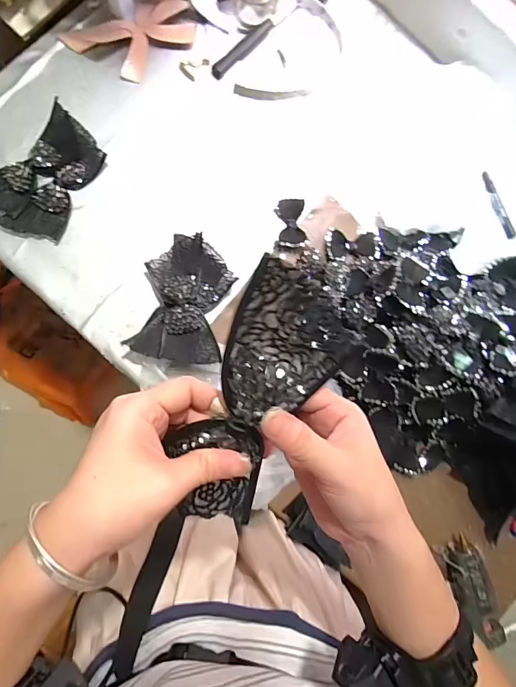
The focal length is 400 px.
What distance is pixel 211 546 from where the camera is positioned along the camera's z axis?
0.488 metres

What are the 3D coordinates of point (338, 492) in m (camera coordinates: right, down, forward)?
(0.049, 0.092, 0.246)

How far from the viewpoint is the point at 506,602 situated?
2.153ft

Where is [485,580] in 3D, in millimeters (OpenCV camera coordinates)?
(354, 368, 619)

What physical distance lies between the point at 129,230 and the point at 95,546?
1.830ft

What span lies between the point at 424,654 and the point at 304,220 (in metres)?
0.601

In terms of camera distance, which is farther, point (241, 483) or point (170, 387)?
point (241, 483)

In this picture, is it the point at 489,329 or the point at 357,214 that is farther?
the point at 357,214

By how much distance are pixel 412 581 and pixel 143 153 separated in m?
0.697

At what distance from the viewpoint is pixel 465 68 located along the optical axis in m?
0.698

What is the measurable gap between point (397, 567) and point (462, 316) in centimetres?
40.9

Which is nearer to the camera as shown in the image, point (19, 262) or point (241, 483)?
point (241, 483)

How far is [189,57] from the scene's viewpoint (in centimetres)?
68.6

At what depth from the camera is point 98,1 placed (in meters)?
0.681

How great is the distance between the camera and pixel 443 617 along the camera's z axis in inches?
10.66

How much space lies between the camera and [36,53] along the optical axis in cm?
65.9

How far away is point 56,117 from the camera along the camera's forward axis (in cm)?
64.7

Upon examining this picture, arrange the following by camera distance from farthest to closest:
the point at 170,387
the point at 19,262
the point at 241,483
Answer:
1. the point at 19,262
2. the point at 241,483
3. the point at 170,387

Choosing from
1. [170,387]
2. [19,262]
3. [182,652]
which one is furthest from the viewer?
[19,262]

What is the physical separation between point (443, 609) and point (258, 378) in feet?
0.676

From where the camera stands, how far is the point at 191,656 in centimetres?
34.3

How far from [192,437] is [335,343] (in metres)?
0.111

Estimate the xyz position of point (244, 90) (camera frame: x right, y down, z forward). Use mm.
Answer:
(-24, -434, 685)
